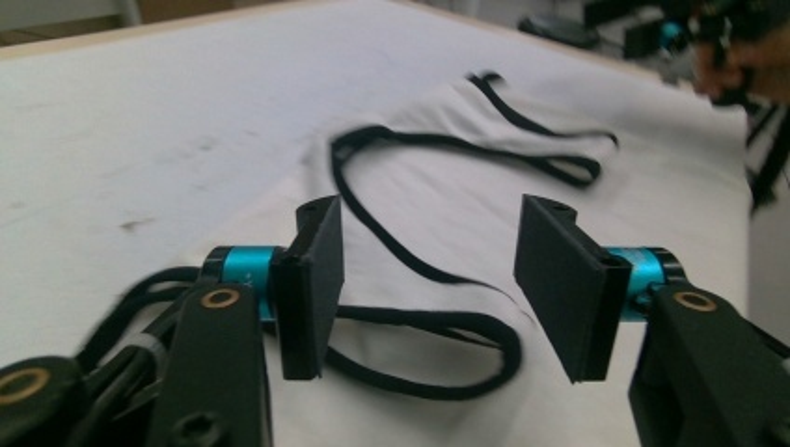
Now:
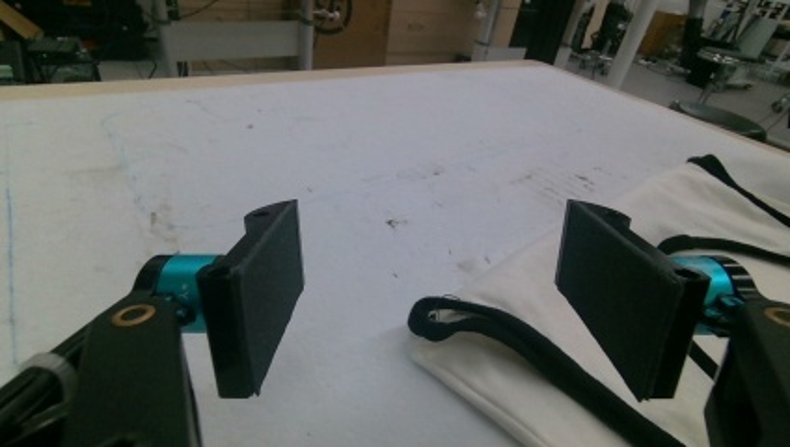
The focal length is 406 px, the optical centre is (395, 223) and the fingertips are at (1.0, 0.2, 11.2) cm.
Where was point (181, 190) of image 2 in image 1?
out of view
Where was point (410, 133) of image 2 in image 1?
[185, 101]
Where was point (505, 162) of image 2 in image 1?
[296, 117]
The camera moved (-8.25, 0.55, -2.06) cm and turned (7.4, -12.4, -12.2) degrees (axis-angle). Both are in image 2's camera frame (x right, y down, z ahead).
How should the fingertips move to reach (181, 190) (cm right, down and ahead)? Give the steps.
Same point in image 1: out of view, so can't triangulate
Depth by eye ~ 23.5 cm
Right of the camera = (x - centre x) * depth / focal length = (181 - 395) * 23.5 / 406 = -12.4 cm
Down from the camera = (y - centre y) * depth / focal length = (190 - 223) * 23.5 / 406 = -1.9 cm
Offset = (right, down, depth) - fingertips = (-12.4, -1.9, 23.5) - (1.0, 0.2, 11.2) = (-13.4, -2.1, 12.3) cm
Is that point where the fingertips would close? no
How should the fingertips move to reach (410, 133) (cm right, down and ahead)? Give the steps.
Same point in image 1: (185, 101)
Lens distortion: small
Corrected for the turn = (185, 101) rotated by (-7.4, 12.4, 12.2) degrees = (312, 135)
Parallax in x = 312 - 410 = -98 px
Pixels from centre = 312 - 395 = -83 px
Depth = (focal length * move right - pixels from centre * move ahead) / parallax = (406 * (-8.25) - (-83) * (-2.06)) / (-98) = (-3349.5 - 170.98) / (-98) = -3520.48 / (-98) = 35.9 cm
Right of the camera = (x - centre x) * depth / focal length = (410 - 395) * 35.9 / 406 = 1.3 cm
Down from the camera = (y - centre y) * depth / focal length = (133 - 223) * 35.9 / 406 = -8.0 cm
Offset = (right, down, depth) - fingertips = (1.3, -8.0, 35.9) - (1.0, 0.2, 11.2) = (0.3, -8.2, 24.7) cm
Is that point where the fingertips would close? no
